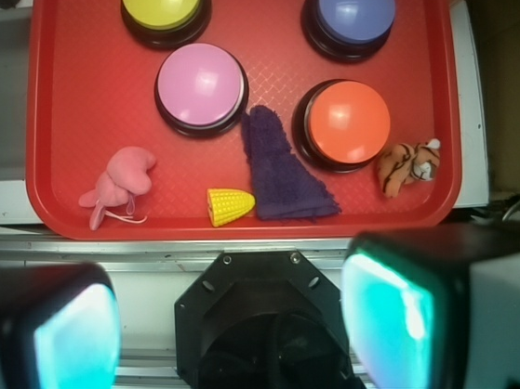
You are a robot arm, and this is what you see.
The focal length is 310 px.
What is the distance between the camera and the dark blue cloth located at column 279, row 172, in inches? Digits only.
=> 11.2
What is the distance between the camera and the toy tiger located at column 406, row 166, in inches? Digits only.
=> 10.8
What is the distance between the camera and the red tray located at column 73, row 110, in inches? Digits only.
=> 11.4
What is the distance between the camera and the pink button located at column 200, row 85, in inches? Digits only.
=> 10.4
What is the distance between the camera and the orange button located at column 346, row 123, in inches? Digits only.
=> 10.2
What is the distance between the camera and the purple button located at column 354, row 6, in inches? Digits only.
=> 10.4
